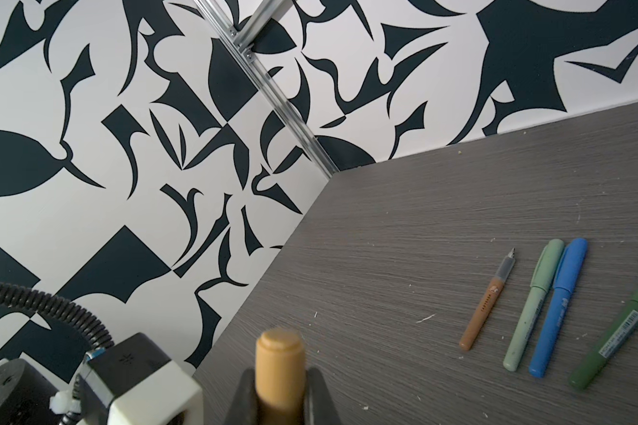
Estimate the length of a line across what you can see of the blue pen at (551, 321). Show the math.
True size ~ 13.6 cm
Edge pixels: (534, 375), (578, 238)
Size in pixels = sqrt((578 - 534)**2 + (375 - 238)**2) = 144 px
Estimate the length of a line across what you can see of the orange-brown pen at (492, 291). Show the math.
True size ~ 11.9 cm
Edge pixels: (462, 348), (514, 252)
Size in pixels = sqrt((514 - 462)**2 + (348 - 252)**2) = 109 px
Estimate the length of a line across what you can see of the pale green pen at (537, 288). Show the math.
True size ~ 13.6 cm
Edge pixels: (508, 369), (556, 239)
Size in pixels = sqrt((556 - 508)**2 + (369 - 239)**2) = 139 px
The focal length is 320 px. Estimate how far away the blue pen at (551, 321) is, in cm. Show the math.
Distance from the camera = focal length * true size / size in pixels = 320 * 13.6 / 144 = 30.2 cm
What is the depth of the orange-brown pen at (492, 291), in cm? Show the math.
Distance from the camera = focal length * true size / size in pixels = 320 * 11.9 / 109 = 34.9 cm
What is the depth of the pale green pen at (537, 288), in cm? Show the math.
Distance from the camera = focal length * true size / size in pixels = 320 * 13.6 / 139 = 31.3 cm
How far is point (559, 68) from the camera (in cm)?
45.7
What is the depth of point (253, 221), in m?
0.83
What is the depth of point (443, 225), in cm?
47.1
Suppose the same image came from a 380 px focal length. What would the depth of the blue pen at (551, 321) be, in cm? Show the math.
Distance from the camera = focal length * true size / size in pixels = 380 * 13.6 / 144 = 35.9 cm
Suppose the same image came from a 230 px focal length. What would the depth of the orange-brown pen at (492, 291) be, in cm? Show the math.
Distance from the camera = focal length * true size / size in pixels = 230 * 11.9 / 109 = 25.1 cm
